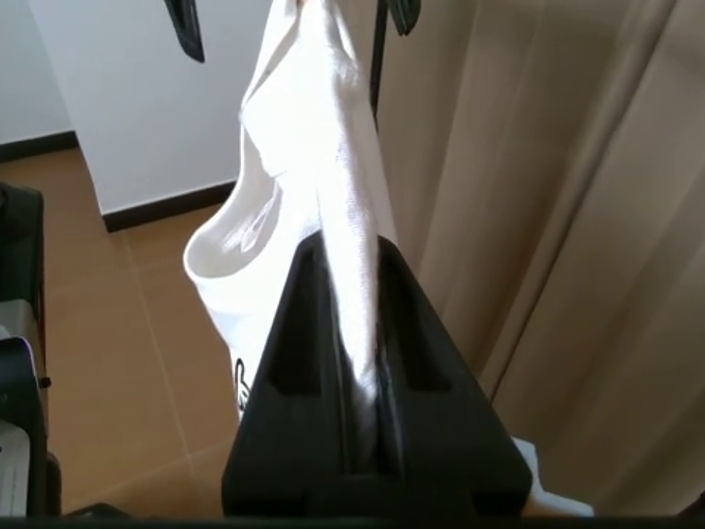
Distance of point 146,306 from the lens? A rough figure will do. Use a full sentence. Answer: The camera depth at point 146,306 is 1.6 metres.
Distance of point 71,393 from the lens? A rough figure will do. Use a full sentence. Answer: The camera depth at point 71,393 is 1.3 metres.
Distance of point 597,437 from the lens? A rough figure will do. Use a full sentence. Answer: The camera depth at point 597,437 is 1.1 metres.
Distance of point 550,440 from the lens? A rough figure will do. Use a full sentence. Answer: The camera depth at point 550,440 is 1.2 metres.
